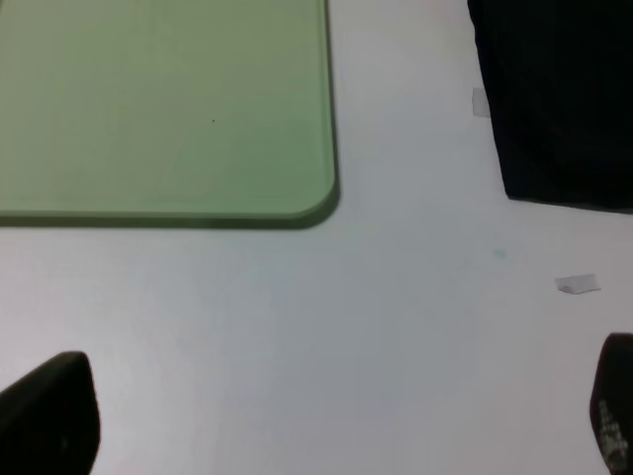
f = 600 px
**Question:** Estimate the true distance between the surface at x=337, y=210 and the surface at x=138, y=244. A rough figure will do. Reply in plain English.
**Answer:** Around 13cm, point to point.

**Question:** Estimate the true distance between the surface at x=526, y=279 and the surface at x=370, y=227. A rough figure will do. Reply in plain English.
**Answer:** Around 11cm, point to point.

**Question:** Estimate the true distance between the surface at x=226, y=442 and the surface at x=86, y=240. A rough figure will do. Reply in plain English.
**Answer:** Around 16cm, point to point.

